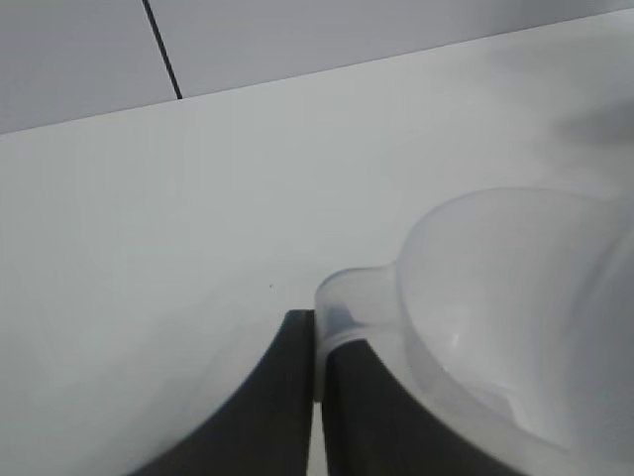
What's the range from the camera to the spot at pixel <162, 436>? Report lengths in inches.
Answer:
7.8
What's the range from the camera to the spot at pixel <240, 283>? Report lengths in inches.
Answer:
9.6
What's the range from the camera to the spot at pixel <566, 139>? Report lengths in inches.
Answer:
11.5
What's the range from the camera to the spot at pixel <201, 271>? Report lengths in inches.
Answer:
9.9
